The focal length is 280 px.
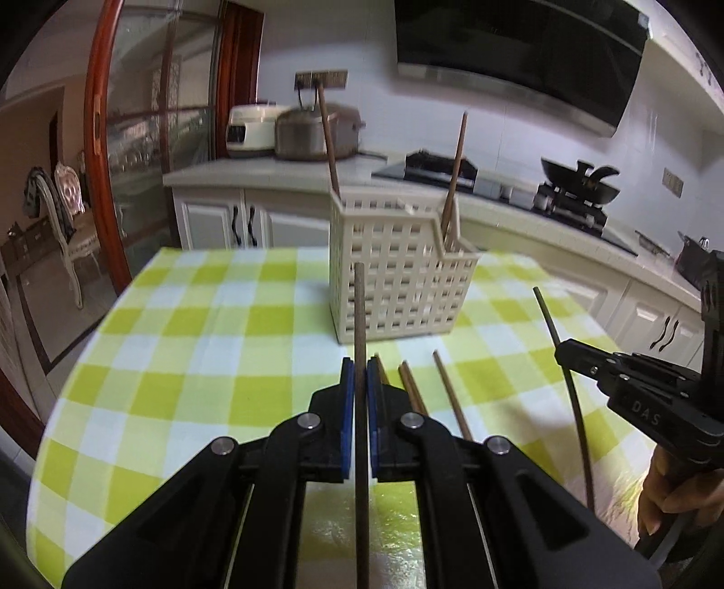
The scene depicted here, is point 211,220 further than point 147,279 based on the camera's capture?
Yes

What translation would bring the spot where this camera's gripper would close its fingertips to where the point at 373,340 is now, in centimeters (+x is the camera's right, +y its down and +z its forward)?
(1.5, 1.2, 18.0)

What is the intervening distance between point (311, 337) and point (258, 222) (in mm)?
594

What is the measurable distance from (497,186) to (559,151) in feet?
1.438

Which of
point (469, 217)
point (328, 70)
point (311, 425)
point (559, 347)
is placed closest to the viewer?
point (311, 425)

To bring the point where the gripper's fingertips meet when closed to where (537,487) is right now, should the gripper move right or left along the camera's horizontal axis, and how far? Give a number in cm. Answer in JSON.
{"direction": "right", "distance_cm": 4.1}

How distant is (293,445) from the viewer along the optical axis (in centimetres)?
6.4

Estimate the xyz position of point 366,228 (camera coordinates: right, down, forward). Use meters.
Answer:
(0.004, -0.057, 0.225)

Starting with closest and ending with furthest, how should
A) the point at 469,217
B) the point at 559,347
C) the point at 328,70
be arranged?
the point at 559,347
the point at 469,217
the point at 328,70

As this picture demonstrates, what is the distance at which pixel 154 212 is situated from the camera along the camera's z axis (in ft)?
3.041

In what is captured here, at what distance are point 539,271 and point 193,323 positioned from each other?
2.105 ft

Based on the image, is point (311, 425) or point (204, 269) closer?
point (311, 425)

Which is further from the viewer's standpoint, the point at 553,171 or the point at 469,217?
the point at 553,171

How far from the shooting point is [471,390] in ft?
0.846

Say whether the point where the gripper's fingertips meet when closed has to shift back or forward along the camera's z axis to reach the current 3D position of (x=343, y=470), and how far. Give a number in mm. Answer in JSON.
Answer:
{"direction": "back", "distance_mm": 71}

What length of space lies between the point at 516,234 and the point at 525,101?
741 millimetres

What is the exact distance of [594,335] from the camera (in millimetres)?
345

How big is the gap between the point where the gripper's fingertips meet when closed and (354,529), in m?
0.126

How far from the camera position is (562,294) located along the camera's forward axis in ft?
1.463

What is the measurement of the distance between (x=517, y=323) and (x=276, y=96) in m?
1.387

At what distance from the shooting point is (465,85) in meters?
0.810

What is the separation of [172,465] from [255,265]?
332 millimetres

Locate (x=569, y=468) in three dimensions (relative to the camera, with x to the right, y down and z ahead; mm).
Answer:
(199, 162, 173)

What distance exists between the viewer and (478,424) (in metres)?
0.224

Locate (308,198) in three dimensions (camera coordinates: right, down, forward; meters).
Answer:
(-0.135, -0.258, 0.680)

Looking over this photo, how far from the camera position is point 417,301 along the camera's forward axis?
286 millimetres

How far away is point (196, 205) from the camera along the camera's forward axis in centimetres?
81.8
